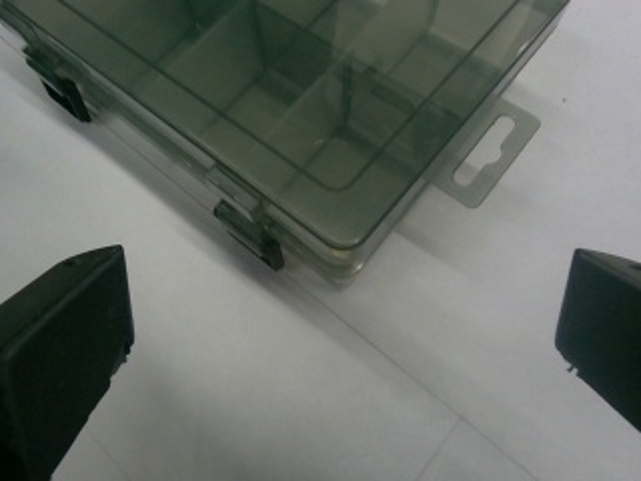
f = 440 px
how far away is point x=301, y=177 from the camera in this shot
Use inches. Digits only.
7
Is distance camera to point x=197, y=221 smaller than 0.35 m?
yes
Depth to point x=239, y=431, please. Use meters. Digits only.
0.16
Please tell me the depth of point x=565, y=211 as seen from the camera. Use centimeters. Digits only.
18
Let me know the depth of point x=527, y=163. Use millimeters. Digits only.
186
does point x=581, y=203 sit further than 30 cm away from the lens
no
